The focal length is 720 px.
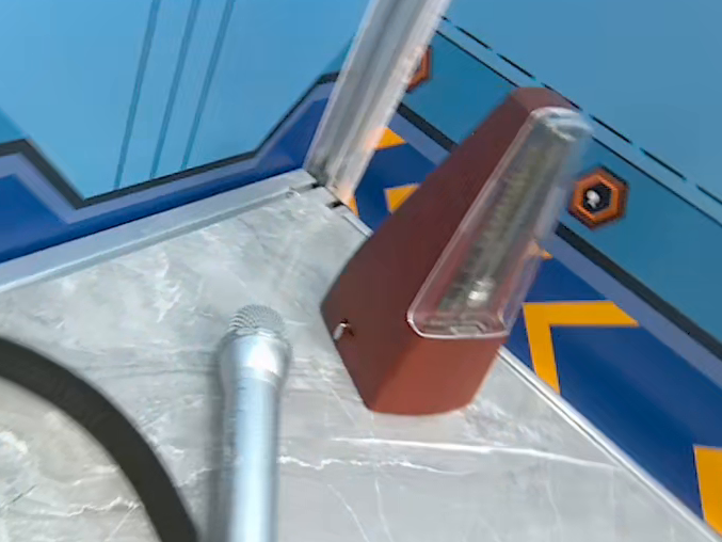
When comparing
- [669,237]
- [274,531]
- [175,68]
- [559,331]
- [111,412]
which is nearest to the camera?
[274,531]

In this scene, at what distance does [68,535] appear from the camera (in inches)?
13.61

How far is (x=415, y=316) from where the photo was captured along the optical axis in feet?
1.634

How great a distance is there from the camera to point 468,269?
0.493 m

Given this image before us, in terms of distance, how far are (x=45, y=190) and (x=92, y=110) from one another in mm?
63

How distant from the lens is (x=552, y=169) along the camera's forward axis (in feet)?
1.543

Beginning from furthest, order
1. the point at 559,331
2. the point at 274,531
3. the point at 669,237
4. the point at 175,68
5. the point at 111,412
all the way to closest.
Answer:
the point at 559,331 > the point at 669,237 > the point at 175,68 > the point at 111,412 > the point at 274,531

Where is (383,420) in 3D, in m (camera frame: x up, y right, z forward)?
(-0.100, 0.012, 0.519)

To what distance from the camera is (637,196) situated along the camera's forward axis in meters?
0.642

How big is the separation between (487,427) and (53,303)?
0.328 metres

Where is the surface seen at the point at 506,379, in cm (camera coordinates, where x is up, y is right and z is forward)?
(-8.4, 10.7, 61.8)

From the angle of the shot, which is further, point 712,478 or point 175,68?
point 712,478

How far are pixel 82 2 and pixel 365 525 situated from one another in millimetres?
346

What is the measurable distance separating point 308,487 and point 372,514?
0.043 metres

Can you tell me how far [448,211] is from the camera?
1.604ft

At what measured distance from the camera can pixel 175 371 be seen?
462mm

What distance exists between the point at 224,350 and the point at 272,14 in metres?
0.267

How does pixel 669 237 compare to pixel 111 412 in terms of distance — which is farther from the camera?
pixel 669 237

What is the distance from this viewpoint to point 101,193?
0.538 m

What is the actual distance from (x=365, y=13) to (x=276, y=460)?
414mm

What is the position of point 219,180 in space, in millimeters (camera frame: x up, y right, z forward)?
(77, -132, 658)

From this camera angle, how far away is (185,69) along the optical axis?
0.534 m

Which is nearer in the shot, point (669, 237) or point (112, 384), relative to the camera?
point (112, 384)
